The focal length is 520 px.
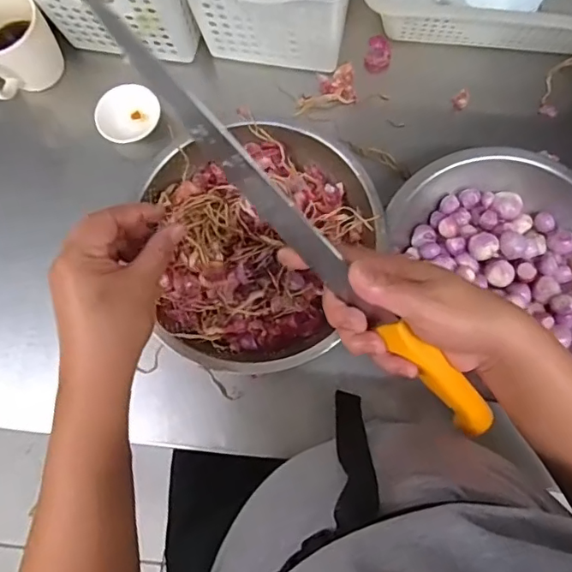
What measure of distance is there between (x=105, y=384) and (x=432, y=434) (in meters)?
0.239

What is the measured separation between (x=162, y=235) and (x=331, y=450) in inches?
7.93

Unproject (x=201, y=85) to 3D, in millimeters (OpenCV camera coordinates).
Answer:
(-113, -273, 687)

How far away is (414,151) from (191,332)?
1.239 ft

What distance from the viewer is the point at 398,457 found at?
0.365 meters

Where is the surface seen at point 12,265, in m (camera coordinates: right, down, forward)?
(-0.313, -0.027, 0.618)

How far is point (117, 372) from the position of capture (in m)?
0.363

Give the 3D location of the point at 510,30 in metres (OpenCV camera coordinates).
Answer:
(0.264, -0.301, 0.572)

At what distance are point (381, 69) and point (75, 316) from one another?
1.551 feet

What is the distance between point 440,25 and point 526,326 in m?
0.403

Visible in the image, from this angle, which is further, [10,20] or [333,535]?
[10,20]

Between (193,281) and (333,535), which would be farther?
(193,281)

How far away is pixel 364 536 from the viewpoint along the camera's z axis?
284mm

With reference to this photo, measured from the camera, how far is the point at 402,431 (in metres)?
0.406

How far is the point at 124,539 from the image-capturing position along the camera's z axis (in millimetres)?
377

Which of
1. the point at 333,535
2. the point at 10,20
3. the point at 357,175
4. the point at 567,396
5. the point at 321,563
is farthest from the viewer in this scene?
the point at 10,20

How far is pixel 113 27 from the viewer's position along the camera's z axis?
583mm

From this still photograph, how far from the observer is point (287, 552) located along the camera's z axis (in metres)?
0.319

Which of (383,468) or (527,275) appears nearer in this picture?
(383,468)

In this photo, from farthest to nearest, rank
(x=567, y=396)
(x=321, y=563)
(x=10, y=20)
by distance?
(x=10, y=20) > (x=567, y=396) > (x=321, y=563)

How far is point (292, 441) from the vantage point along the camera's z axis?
1.835 feet

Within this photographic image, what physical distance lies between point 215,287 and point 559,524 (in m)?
0.338

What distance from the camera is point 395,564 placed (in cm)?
26.5
